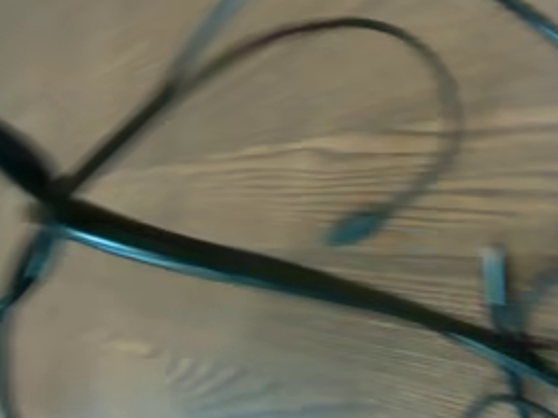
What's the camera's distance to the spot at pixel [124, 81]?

67.2 cm

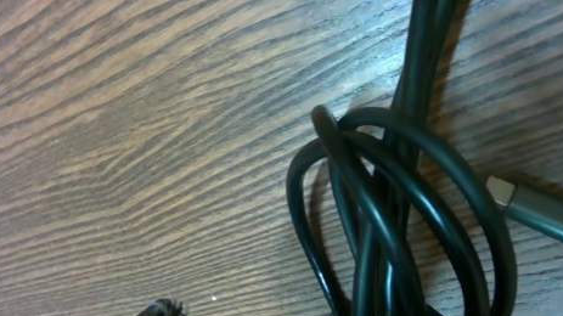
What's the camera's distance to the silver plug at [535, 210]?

10.0 cm

